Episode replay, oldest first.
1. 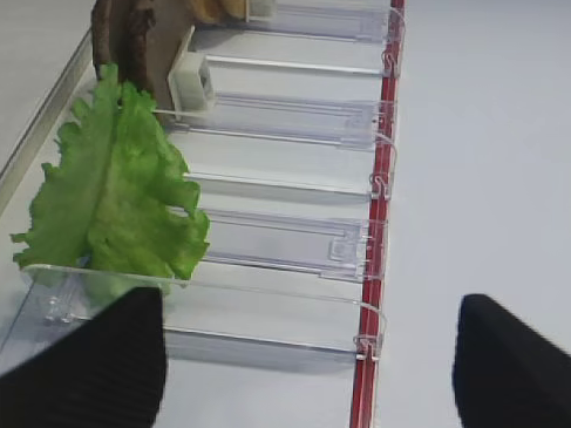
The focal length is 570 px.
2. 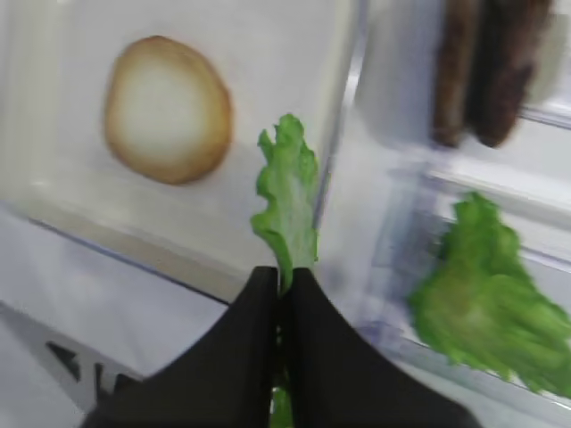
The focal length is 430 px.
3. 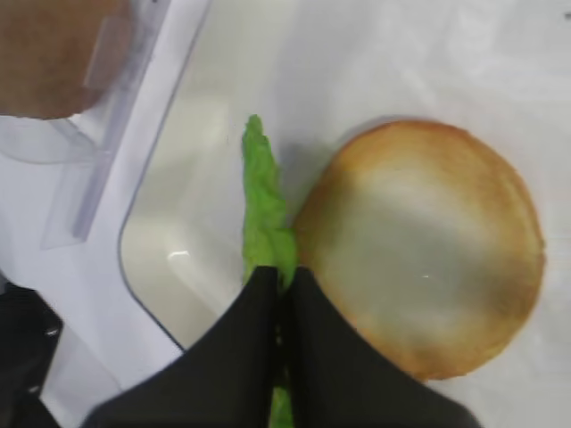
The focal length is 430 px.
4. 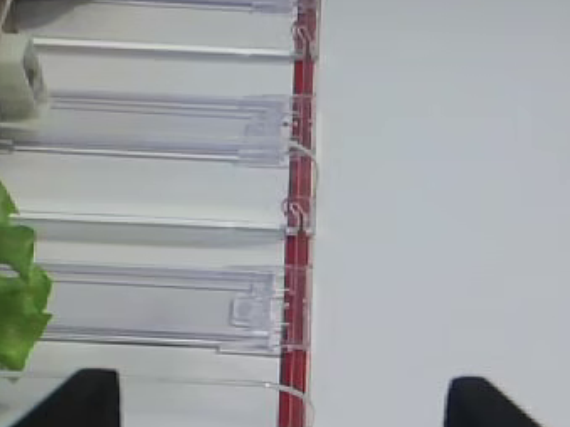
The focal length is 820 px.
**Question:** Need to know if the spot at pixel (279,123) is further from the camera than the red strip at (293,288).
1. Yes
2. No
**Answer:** 1

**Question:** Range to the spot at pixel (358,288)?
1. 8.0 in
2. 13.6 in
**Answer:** 2

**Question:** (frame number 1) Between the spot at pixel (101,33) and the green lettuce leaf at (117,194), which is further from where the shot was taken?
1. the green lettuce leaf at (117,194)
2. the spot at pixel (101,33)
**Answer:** 2

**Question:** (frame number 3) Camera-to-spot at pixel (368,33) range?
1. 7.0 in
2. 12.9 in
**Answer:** 1

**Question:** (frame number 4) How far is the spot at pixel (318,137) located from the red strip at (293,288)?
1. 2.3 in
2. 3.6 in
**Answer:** 2

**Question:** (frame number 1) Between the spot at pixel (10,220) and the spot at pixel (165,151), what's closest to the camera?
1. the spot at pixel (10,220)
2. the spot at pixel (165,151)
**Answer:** 2

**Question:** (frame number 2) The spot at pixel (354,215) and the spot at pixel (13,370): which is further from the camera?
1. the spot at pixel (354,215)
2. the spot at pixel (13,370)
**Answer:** 2

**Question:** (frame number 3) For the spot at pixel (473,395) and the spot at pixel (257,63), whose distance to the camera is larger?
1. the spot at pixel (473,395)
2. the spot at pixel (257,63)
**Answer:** 2

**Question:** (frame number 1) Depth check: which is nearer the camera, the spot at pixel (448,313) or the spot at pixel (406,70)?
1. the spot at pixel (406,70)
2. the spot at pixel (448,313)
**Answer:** 2

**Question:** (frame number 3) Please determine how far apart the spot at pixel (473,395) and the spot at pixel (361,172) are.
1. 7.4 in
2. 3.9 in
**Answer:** 2

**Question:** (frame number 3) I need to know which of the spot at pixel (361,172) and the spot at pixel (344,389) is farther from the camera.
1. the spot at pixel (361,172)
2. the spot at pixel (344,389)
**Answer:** 1

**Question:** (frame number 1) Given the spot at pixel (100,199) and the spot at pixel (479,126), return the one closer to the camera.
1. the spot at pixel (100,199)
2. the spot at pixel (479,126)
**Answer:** 1

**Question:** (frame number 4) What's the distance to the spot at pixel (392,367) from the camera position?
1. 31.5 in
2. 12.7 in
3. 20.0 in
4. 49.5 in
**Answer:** 2

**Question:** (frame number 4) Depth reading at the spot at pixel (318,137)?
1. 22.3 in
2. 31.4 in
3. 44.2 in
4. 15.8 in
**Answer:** 4

